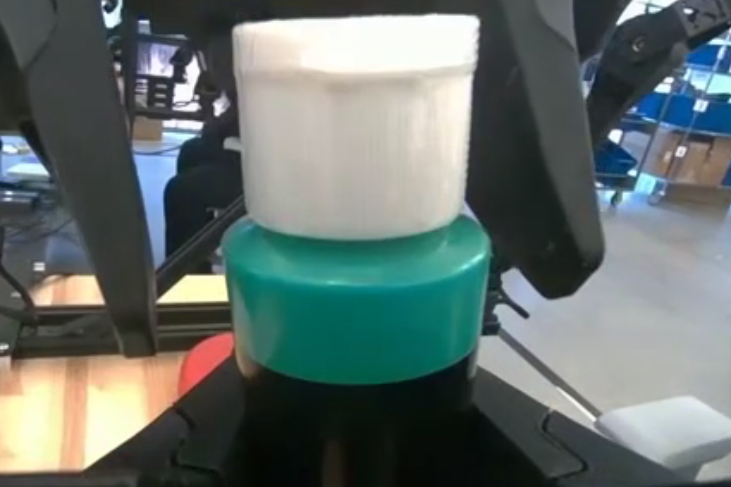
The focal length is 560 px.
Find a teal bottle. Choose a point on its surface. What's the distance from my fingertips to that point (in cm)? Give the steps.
Where the fingertips would meet: pixel (354, 355), depth ≈ 11.0 cm
Teal bottle: pixel (355, 315), depth ≈ 6.2 cm
Ahead = object depth - fingertip depth = 6.2 - 11.0 = -4.8 cm
Right of the fingertips ≈ -0.4 cm
Down from the fingertips ≈ -1.3 cm
Distance = √(ahead² + right² + down²) = √((-4.8)² + (-0.4)² + (-1.3)²) = 5.0 cm
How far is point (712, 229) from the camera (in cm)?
493.8
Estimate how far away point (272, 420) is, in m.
0.071
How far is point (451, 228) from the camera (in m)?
0.069
